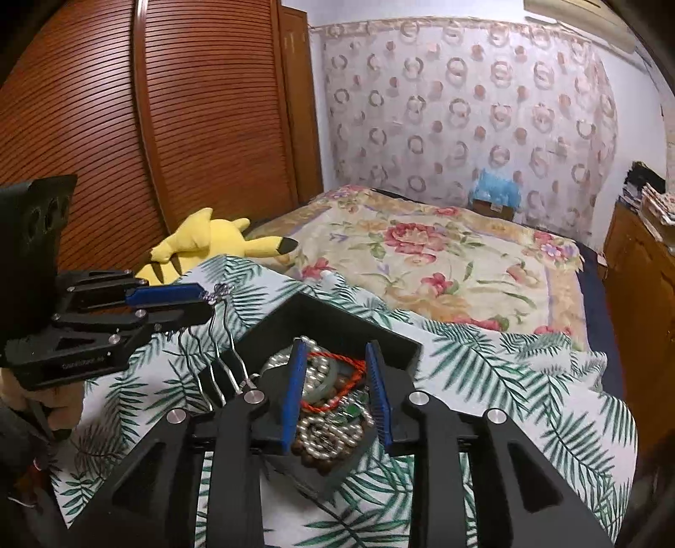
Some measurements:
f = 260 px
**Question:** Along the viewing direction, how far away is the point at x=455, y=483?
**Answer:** 1.7 in

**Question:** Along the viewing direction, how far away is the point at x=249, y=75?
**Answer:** 32.7 in

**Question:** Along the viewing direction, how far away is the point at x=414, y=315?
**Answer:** 23.2 in

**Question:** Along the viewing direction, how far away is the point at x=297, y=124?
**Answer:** 46.2 in

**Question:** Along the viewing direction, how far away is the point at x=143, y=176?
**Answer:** 27.0 in

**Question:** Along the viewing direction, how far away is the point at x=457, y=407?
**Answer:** 7.3 in

